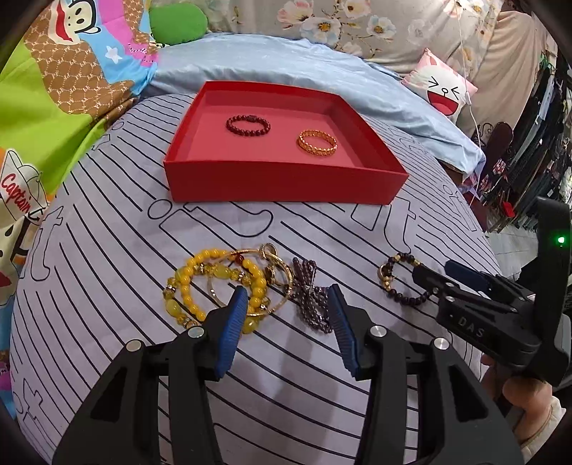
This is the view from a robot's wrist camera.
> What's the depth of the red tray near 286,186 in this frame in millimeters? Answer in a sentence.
The red tray near 286,186 lies at roughly 195 mm from the camera.
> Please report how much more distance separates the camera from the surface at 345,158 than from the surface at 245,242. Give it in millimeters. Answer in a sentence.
Subtracting the depth of the surface at 245,242 from that of the surface at 345,158 gives 103 mm.
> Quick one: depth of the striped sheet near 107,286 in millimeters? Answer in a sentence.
Seen from the camera, the striped sheet near 107,286 lies at a depth of 130 mm.
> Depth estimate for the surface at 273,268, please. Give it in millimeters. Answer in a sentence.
From the viewpoint of this photo, the surface at 273,268 is 174 mm away.
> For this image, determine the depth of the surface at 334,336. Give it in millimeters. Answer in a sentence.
Seen from the camera, the surface at 334,336 lies at a depth of 151 mm.
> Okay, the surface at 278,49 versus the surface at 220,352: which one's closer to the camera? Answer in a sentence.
Looking at the surface at 278,49 and the surface at 220,352, the camera sits closer to the surface at 220,352.
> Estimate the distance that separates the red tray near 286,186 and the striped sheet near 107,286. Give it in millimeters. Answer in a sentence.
distance from the red tray near 286,186 to the striped sheet near 107,286 is roughly 181 mm
